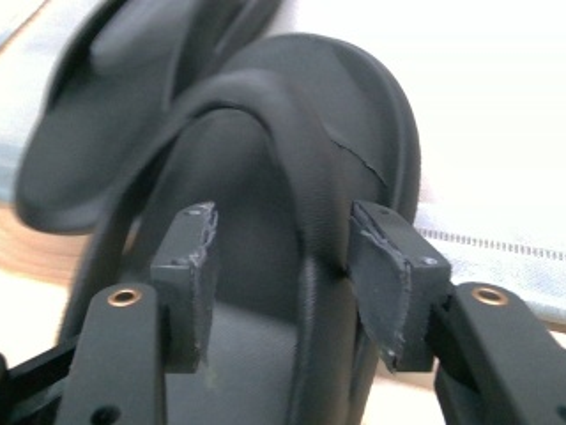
- So which is further, point [328, 293] or point [41, 372]?
(A) point [41, 372]
(B) point [328, 293]
- B
- Which of these two is further from the camera: point [520, 172], point [161, 271]?
(A) point [161, 271]
(B) point [520, 172]
- B
- In this picture, how far from the camera is point [400, 303]?
(A) 12 centimetres
(B) 3 centimetres
(C) 5 centimetres
(D) 7 centimetres
- D
- Report the depth value at point [547, 133].
(A) 3 centimetres
(B) 6 centimetres
(C) 20 centimetres
(D) 11 centimetres
- C
- Camera-to-point [494, 294] range?
(A) 7 centimetres
(B) 4 centimetres
(C) 2 centimetres
(D) 13 centimetres
- A
- What's the distance between point [520, 172] and point [161, 271]?
(A) 18 centimetres
(B) 31 centimetres
- A
